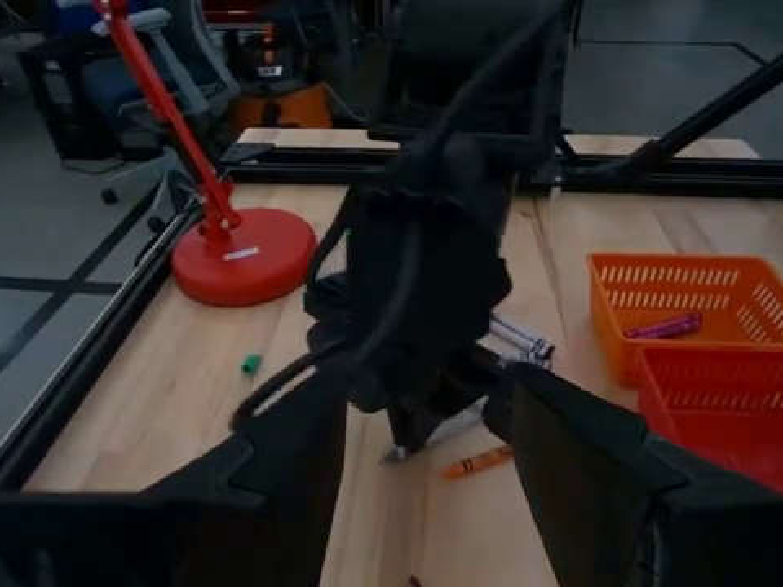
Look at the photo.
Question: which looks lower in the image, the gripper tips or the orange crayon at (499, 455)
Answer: In the image, the orange crayon at (499, 455) appears lower than the gripper tips.

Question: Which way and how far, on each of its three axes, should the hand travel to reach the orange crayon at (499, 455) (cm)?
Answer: The fingertips need to go 6.6 cm right, 17.2 cm down and 21.1 cm forward.

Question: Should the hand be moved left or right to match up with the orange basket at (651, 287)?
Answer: I'd say right.

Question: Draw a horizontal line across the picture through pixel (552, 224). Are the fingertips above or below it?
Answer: The fingertips appear below pixel (552, 224) in the picture.

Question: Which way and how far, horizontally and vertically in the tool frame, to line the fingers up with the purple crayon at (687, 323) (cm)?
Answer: The alignment correction needed for the purple crayon at (687, 323) in the gripper's frame is 24.8 cm right and 12.1 cm down.

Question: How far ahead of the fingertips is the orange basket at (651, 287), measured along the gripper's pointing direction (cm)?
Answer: Approximately 34.6 cm.

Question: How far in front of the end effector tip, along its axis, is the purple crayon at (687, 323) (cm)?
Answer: Approx. 32.5 cm.

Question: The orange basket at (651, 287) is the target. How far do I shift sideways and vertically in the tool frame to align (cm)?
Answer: Aligning the claw with the orange basket at (651, 287) in gripper coordinates takes 22.2 cm right and 9.5 cm down.

